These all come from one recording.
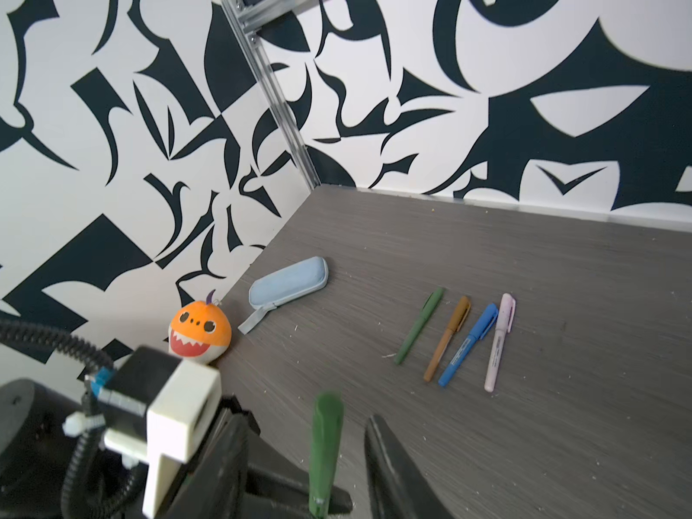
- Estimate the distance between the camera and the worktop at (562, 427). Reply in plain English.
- The worktop at (562, 427) sits about 0.353 m away.
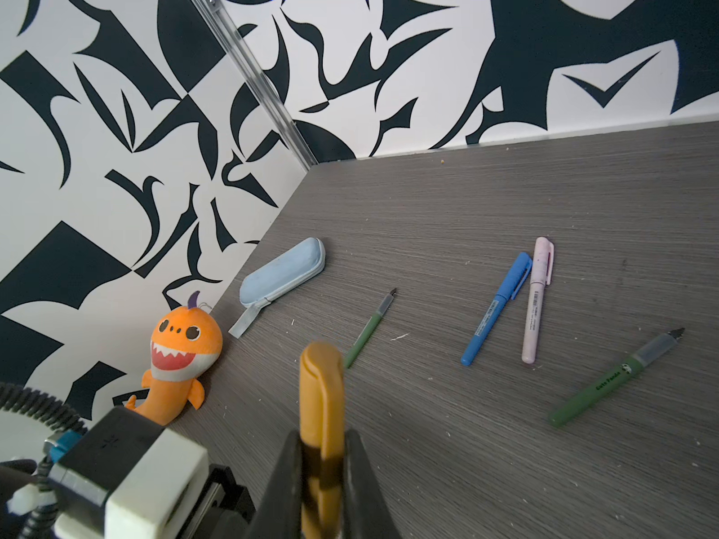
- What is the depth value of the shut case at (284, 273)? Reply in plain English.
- Close to 0.515 m.
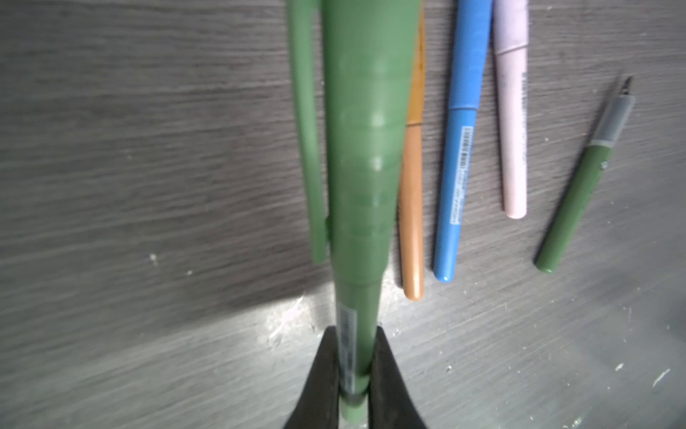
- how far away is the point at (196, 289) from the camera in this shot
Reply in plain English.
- The depth is 0.093 m.
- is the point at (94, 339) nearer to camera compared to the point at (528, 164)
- yes
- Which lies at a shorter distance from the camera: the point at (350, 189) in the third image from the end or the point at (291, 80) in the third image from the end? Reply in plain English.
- Closer: the point at (291, 80) in the third image from the end
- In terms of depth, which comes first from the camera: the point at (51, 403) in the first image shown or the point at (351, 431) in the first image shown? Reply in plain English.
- I'd say the point at (51, 403) in the first image shown.
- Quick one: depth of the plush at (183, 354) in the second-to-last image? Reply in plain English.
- It's about 0.458 m away.
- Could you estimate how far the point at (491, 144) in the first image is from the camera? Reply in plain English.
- Close to 0.545 m.
